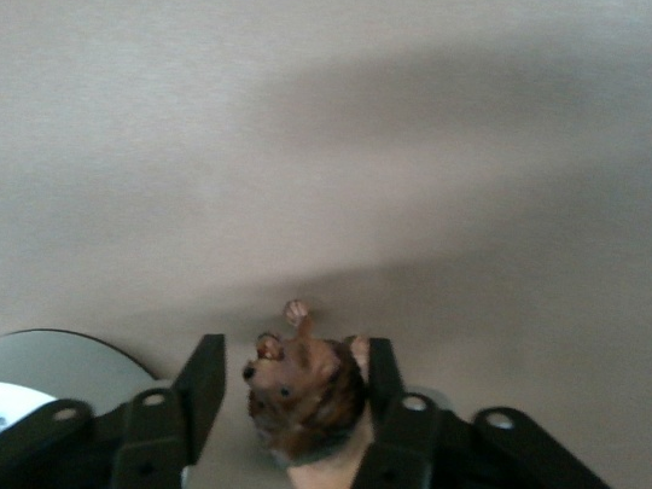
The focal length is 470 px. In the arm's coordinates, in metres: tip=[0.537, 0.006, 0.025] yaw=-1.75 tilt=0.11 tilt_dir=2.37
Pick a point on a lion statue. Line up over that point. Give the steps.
Lion statue: at (303, 394)
Where the gripper would land: (295, 381)
Offset right in the image ≈ 0.006 m
Offset up in the image ≈ 0.015 m (measured parallel to the ground, though from here the point appears below the landing spot)
Image right, in the arm's axes = (cos(yaw), sin(yaw)) = (cos(-1.75), sin(-1.75)) = (-0.178, -0.984)
Image up, in the arm's axes = (-sin(yaw), cos(yaw)) = (0.984, -0.178)
Move = offset right × image right + offset up × image up = 0.006 × (-0.178, -0.984) + 0.015 × (0.984, -0.178) = (0.014, -0.009) m
Goal = tip + move = (0.537, 0.006) + (0.014, -0.009) = (0.551, -0.003) m
Length of the move = √(0.014² + (-0.009)²) = 0.017 m
Lined up to begin with (within 0.02 m)? 0.017 < 0.02, so yes
